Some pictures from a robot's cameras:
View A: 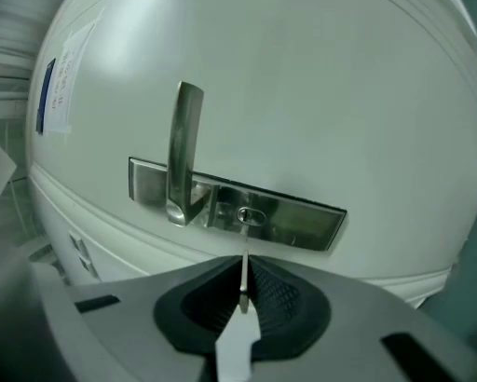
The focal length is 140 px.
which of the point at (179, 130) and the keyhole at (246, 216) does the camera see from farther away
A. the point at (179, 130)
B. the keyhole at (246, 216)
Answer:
B. the keyhole at (246, 216)
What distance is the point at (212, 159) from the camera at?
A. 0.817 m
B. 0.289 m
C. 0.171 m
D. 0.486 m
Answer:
C. 0.171 m
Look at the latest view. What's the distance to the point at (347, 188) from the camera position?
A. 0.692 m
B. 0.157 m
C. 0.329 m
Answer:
B. 0.157 m
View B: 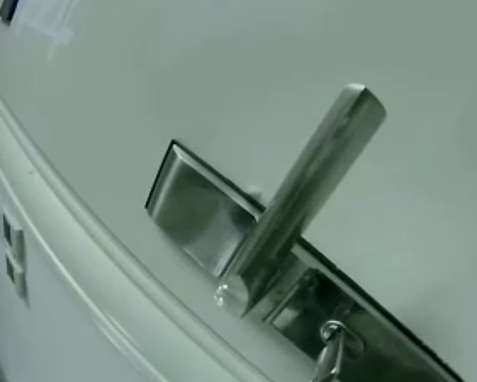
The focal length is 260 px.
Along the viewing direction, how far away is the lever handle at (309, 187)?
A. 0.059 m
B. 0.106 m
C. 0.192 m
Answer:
B. 0.106 m
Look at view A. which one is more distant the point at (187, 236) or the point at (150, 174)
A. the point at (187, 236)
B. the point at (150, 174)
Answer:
A. the point at (187, 236)
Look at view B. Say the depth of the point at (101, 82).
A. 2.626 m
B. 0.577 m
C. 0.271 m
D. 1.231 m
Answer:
C. 0.271 m
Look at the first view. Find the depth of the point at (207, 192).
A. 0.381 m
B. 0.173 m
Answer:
B. 0.173 m
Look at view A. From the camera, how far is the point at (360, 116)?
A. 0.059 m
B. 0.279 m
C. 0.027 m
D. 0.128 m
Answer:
D. 0.128 m
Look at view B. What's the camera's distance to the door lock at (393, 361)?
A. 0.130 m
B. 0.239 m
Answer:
A. 0.130 m
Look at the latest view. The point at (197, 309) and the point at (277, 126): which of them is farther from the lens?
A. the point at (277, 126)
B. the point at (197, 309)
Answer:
B. the point at (197, 309)
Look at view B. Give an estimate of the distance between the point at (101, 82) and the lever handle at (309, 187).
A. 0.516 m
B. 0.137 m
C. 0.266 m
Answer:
C. 0.266 m
